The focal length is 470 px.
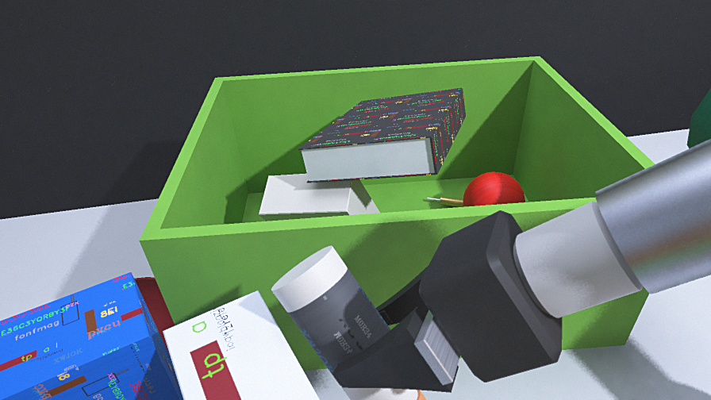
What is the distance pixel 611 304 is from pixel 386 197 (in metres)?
0.311

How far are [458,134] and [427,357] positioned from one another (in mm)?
464

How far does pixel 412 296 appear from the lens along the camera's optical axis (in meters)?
0.276

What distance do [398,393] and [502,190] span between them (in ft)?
1.081

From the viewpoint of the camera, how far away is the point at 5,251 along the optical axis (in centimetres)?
59.3

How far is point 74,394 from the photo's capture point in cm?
26.6

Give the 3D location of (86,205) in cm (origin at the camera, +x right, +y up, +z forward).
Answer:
(-49.3, -1.1, 86.3)

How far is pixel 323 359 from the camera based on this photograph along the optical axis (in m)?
0.264

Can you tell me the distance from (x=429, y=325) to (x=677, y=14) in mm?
912

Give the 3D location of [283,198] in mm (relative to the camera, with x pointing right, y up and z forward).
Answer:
(-67, 2, 443)

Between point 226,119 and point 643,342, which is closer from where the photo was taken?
point 643,342

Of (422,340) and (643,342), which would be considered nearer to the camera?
(422,340)

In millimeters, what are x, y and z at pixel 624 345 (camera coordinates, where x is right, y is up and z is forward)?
(253, -137, 443)

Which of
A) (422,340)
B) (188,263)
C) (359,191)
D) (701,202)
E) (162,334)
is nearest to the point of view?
(701,202)

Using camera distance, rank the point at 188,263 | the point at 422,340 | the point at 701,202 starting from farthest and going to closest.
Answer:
the point at 188,263, the point at 422,340, the point at 701,202

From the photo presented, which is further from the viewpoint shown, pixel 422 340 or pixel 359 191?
pixel 359 191

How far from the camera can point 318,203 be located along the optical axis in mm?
426

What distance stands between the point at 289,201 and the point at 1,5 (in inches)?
21.86

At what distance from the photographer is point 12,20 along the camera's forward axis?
0.670 meters

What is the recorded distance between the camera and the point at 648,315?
470mm

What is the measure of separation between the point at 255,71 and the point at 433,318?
2.118 ft

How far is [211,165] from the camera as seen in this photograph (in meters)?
0.490

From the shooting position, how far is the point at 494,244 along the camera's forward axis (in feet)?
0.670
